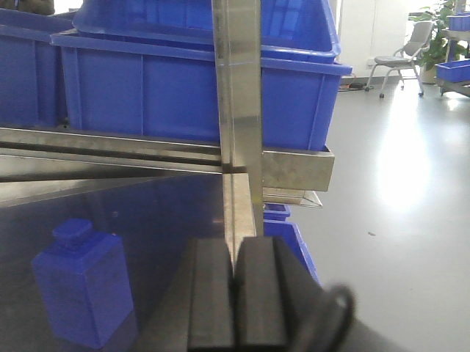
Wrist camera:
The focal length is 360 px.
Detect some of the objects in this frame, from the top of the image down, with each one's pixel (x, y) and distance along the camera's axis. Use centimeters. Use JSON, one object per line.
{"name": "large blue plastic bin", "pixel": [305, 30], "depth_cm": 78.3}
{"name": "large blue plastic bin", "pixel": [112, 86], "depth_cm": 58.1}
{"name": "large blue plastic bin", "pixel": [32, 90], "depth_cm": 63.3}
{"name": "blue plastic bottle", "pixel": [82, 280], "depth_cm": 24.1}

